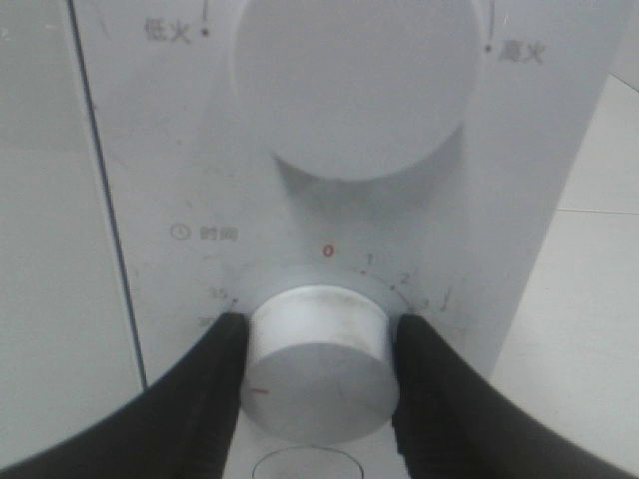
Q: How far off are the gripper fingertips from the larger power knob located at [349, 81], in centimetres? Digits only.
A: 7.0
